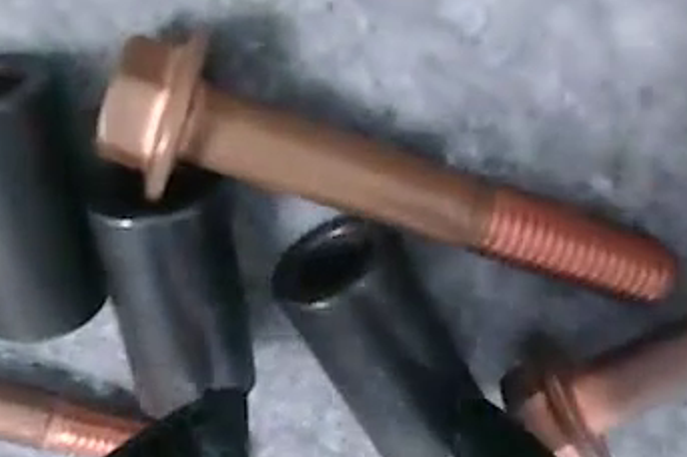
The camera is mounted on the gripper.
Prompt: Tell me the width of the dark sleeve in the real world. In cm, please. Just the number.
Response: 1.7

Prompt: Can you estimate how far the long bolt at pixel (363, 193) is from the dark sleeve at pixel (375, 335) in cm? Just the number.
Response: 1.9

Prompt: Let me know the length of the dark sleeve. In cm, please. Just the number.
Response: 3.6

